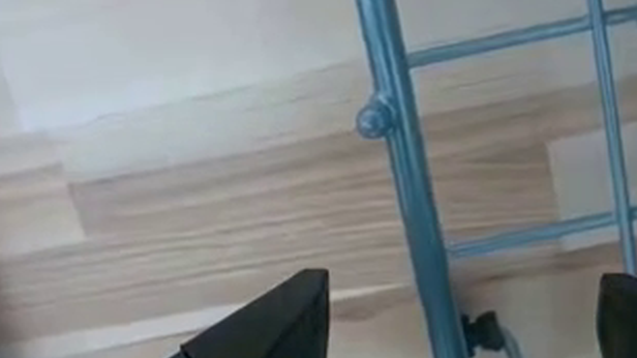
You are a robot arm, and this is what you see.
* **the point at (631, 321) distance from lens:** 8.7 cm
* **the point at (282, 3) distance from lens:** 23.5 cm
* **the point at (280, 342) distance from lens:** 7.8 cm
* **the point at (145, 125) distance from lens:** 25.1 cm
